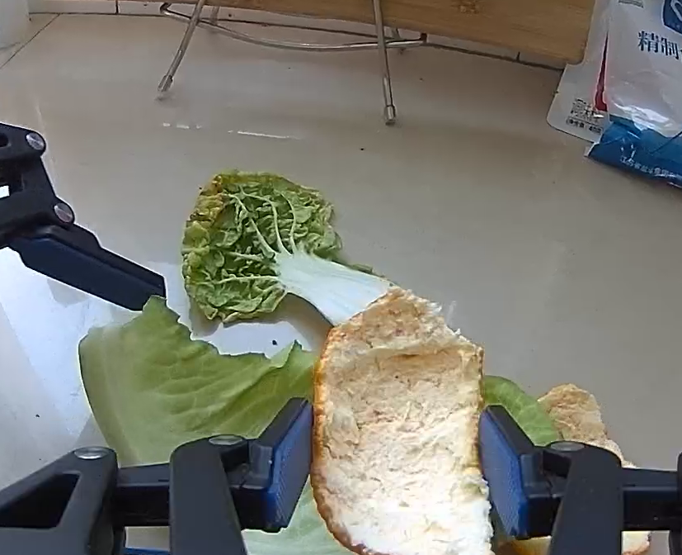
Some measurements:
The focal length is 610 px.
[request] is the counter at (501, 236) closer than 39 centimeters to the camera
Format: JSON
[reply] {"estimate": true}
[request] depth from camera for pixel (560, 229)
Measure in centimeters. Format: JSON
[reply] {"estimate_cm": 31.2}
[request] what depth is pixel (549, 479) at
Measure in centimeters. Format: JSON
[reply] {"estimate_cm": 9.9}
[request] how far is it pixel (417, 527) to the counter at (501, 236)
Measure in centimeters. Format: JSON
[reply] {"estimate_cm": 20.9}
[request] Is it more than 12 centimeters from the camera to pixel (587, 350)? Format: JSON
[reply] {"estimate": true}
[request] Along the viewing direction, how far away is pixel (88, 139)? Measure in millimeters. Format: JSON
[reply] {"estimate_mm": 333}
